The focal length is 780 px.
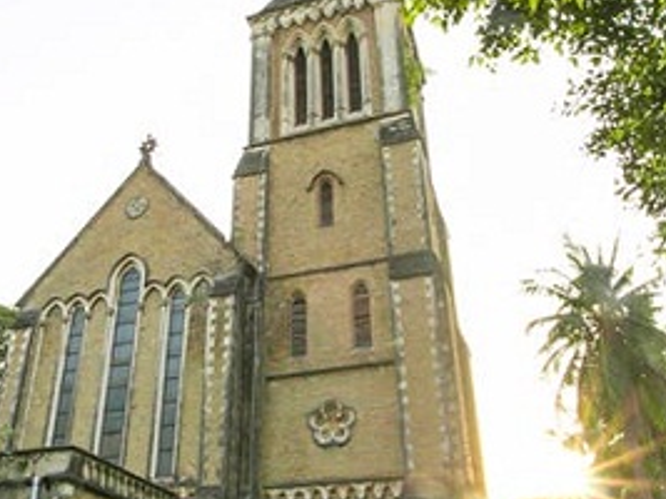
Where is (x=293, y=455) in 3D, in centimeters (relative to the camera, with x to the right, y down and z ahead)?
(-96, 466, 1766)

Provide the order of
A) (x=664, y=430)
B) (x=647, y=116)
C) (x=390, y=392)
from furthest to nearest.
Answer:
(x=664, y=430)
(x=390, y=392)
(x=647, y=116)

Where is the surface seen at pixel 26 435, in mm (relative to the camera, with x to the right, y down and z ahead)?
(-7710, 4659, 18744)

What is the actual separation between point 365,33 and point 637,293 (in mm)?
10578

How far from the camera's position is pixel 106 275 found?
20.4 meters

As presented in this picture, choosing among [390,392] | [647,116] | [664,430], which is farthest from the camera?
[664,430]

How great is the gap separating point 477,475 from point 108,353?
9.34m

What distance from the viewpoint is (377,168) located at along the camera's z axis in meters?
20.9

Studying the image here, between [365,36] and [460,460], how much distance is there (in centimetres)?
1286

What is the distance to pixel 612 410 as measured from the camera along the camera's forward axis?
2080 cm

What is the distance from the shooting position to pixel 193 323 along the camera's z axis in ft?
62.3

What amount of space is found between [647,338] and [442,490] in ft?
26.5

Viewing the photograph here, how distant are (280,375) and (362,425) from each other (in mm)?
2417

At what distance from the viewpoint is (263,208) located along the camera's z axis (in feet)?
69.4

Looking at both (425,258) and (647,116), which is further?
(425,258)

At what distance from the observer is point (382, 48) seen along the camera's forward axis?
22676mm

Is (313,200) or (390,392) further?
(313,200)

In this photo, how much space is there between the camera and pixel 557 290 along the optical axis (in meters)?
22.3

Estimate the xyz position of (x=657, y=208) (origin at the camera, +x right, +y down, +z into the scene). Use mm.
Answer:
(4084, -533, 10456)

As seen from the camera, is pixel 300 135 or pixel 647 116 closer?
pixel 647 116

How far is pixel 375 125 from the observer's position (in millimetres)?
21661

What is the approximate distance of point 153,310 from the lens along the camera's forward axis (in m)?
19.7

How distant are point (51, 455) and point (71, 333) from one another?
766cm
